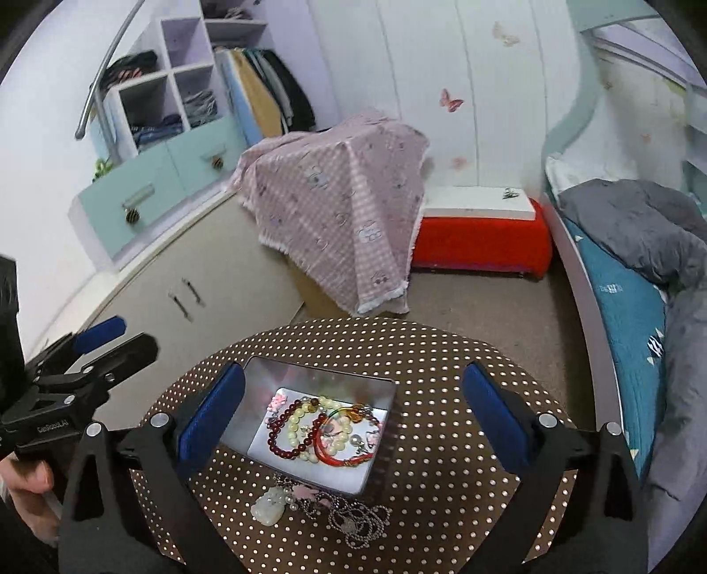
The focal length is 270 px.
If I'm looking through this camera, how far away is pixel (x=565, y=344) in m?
0.892 m
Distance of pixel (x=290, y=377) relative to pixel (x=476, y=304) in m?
1.159 m
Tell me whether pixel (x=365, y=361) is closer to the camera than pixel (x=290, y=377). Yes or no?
no
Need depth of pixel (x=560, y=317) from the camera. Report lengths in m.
1.001 m
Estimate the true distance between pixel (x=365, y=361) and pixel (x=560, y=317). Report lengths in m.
1.189 m
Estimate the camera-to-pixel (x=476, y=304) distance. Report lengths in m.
1.210 m
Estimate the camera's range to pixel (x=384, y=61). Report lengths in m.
1.043 m
